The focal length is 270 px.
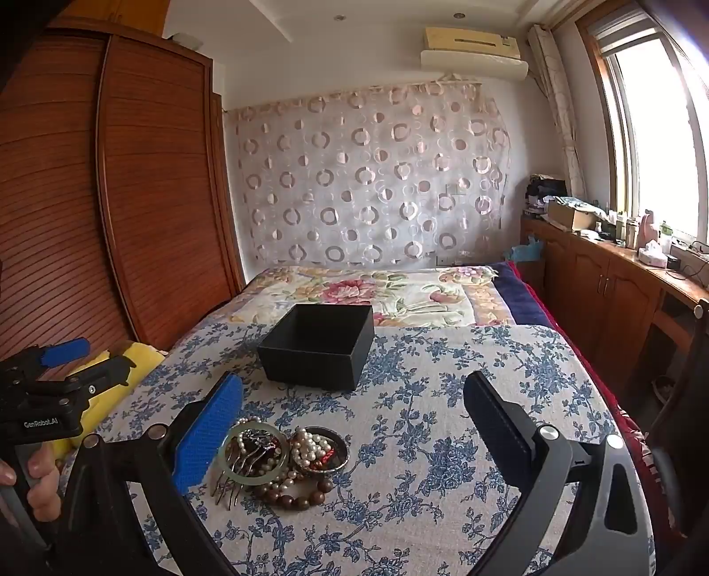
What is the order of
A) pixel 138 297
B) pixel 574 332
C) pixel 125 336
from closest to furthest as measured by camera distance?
pixel 125 336 < pixel 138 297 < pixel 574 332

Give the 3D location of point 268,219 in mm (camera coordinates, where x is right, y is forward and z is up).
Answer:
(-735, 2230, 686)

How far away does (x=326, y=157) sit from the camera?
6.417ft

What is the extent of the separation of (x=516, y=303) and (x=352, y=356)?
1.019 m

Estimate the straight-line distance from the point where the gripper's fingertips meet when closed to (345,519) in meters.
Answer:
0.151

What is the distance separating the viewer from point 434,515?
6.44 inches

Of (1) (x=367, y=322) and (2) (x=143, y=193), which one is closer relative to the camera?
(1) (x=367, y=322)

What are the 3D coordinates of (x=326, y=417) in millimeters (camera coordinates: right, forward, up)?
(-30, 285, -132)

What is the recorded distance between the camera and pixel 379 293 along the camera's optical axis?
127.7 cm

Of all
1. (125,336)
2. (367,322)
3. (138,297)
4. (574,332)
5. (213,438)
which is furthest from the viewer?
(574,332)

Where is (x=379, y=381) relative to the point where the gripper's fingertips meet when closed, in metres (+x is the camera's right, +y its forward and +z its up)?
(0.031, 0.203, -0.068)

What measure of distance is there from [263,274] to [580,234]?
1931 millimetres

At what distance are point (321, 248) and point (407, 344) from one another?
196.7cm

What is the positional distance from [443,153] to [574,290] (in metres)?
1.363

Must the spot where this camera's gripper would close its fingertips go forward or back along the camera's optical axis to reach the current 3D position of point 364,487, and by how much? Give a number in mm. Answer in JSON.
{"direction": "forward", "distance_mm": 71}

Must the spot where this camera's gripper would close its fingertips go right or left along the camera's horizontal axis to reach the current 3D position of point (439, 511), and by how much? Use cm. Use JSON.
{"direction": "right", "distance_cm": 7.0}

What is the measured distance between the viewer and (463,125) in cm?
167.1

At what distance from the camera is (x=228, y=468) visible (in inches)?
8.04

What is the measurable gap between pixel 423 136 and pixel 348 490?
7.164 feet

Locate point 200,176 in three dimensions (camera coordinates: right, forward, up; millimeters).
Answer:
(-766, 1118, 617)

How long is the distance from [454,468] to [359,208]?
208.2 cm

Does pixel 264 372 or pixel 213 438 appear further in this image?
pixel 264 372

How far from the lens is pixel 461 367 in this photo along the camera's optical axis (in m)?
0.334

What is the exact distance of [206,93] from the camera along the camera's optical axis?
994 millimetres

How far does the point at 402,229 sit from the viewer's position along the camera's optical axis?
2.114 meters

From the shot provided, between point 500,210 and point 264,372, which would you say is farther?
point 500,210

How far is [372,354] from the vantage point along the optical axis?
387mm
